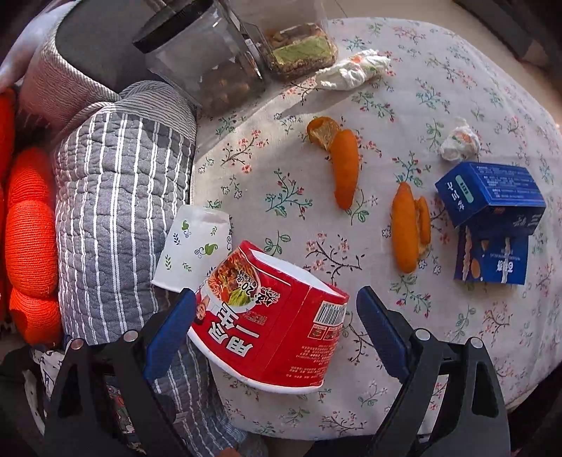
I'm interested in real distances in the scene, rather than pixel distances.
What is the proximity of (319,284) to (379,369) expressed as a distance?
5.30 inches

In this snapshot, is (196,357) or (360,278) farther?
(196,357)

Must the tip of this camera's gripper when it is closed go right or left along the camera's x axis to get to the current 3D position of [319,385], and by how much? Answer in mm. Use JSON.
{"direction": "right", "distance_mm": 32}

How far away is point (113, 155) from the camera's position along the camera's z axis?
0.15 meters

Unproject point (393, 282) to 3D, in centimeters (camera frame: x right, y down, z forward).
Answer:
(10.7, 4.5, 17.4)

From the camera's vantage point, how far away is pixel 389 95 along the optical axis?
18.1 cm

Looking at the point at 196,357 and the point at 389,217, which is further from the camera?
the point at 196,357

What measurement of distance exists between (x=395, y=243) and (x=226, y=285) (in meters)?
0.14

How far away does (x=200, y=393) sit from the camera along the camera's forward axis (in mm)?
215

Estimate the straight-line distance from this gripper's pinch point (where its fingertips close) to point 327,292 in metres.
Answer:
0.03

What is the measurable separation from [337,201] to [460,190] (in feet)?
0.38

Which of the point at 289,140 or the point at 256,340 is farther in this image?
the point at 289,140

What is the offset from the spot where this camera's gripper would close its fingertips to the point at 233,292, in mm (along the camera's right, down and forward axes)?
(-28, 4, 6)

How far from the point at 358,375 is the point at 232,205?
22.4 centimetres

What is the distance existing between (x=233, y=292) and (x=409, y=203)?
0.522ft

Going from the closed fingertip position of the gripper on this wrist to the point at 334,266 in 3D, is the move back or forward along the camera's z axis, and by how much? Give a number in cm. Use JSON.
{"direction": "forward", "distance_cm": 6.1}

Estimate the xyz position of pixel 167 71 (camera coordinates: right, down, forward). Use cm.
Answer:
(-11.0, -16.2, 15.2)

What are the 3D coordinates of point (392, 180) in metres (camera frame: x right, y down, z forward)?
(0.110, -0.049, 0.180)

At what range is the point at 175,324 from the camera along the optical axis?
3.35 inches

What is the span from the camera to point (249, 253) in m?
0.14

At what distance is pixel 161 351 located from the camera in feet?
0.23

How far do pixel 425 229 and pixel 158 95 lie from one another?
30.5 cm

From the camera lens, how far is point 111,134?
155mm

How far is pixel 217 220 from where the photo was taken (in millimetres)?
195

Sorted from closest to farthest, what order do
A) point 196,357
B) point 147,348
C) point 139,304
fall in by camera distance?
point 147,348 → point 139,304 → point 196,357

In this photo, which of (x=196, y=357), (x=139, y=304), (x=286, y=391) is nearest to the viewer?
(x=286, y=391)

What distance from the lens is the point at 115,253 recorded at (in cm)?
15.5
